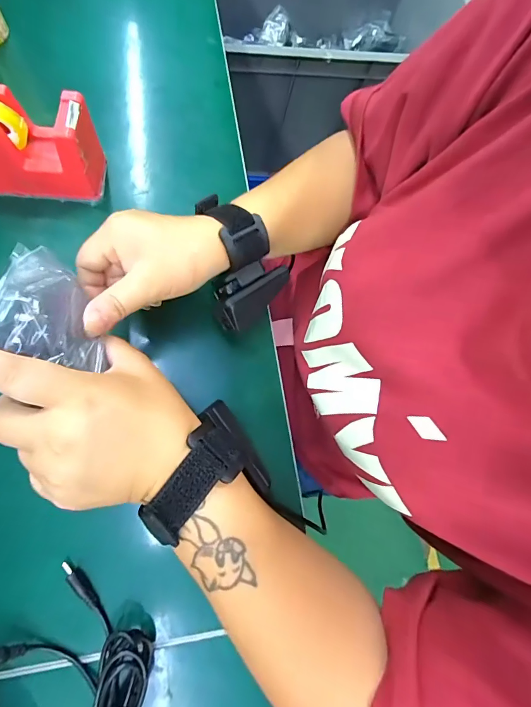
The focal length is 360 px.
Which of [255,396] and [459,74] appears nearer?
[459,74]

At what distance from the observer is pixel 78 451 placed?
0.567 feet

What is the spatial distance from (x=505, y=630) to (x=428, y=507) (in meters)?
0.053

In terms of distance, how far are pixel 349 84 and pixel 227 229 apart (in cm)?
55.6

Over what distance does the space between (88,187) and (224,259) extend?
165 mm

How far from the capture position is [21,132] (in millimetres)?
249

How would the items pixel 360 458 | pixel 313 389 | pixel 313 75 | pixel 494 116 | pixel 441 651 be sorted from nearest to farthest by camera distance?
pixel 494 116, pixel 441 651, pixel 360 458, pixel 313 389, pixel 313 75

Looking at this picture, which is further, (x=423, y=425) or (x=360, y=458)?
(x=360, y=458)

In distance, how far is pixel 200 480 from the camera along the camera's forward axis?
195mm

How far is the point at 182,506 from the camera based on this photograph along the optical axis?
196 millimetres

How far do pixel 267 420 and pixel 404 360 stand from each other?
5.66 inches

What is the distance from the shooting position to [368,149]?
0.254 metres

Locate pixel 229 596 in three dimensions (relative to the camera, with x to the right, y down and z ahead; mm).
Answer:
(-21, 124, 200)

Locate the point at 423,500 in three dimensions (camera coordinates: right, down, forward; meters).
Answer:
(0.083, 0.077, 0.216)

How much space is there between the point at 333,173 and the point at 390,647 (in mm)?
310

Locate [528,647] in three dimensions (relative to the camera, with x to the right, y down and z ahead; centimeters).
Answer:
(10.8, 12.2, 18.0)

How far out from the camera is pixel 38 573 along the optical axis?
279mm

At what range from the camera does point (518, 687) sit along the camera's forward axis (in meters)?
0.175

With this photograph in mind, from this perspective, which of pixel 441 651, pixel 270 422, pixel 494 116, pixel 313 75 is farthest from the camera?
pixel 313 75

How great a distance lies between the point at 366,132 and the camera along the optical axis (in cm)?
25.4

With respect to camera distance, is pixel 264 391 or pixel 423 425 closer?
pixel 423 425

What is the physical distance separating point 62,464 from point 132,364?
65 millimetres

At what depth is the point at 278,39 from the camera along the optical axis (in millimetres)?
792
